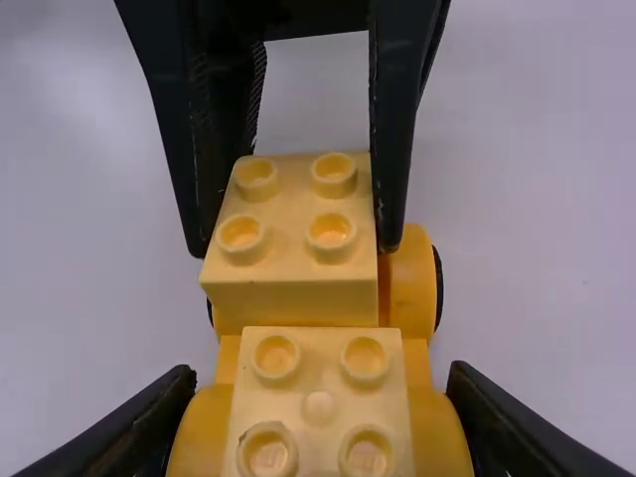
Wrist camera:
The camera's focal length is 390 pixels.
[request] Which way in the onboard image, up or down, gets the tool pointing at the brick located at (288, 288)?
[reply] up
